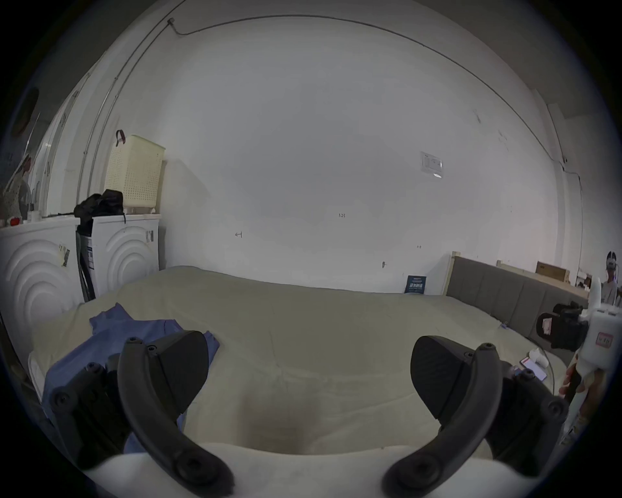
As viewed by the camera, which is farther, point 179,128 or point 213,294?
point 179,128

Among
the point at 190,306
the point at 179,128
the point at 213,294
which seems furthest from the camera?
the point at 179,128

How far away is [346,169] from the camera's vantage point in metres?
1.09

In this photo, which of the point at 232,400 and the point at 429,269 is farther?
the point at 429,269

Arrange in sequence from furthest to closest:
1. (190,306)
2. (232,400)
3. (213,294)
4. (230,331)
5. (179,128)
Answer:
(179,128)
(213,294)
(190,306)
(230,331)
(232,400)

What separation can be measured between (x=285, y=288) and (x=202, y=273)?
1.752 ft

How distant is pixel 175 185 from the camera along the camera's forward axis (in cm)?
104.8

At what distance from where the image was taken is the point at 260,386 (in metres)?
0.34

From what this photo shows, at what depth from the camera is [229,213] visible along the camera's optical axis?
109.9 centimetres

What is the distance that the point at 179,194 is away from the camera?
41.71 inches

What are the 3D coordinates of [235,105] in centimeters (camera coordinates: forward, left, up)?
(97.7, 54.7, 103.5)

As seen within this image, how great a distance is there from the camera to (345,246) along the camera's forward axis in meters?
1.16

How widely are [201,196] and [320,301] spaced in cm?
102.5

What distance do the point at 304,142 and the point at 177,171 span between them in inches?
37.27

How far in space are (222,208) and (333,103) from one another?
1049 millimetres

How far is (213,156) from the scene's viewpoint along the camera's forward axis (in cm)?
103.4

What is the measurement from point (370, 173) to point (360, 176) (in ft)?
0.25

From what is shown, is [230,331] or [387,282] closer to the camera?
[230,331]

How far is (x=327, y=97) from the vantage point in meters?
1.00

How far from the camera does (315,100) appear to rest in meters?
1.00

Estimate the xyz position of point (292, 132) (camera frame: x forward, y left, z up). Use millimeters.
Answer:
(1037, 124, 761)

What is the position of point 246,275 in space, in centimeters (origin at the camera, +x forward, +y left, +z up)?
(115.6, 43.0, -16.6)

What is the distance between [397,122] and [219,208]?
140.6 centimetres
